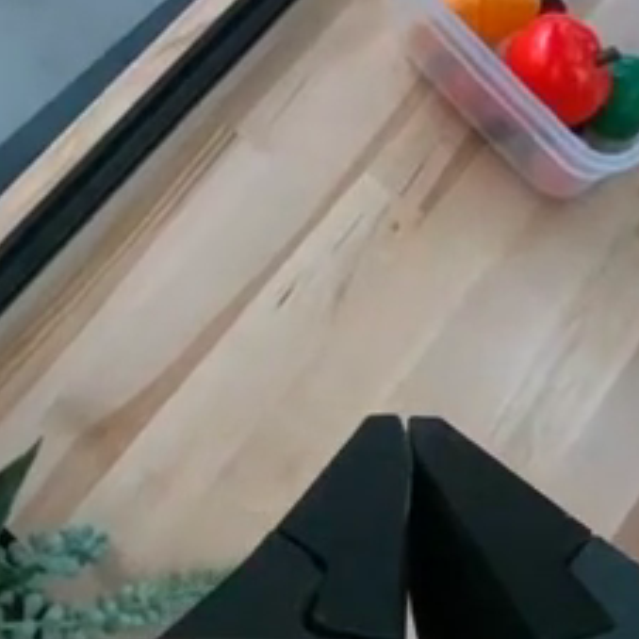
(1) Is the produce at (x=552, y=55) wider than 13 cm across?
(A) Yes
(B) No
Solution: B
(2) The camera is staying still. Which way should the produce move so it's centred from side to side in the photo?
(A) left
(B) right
Solution: A
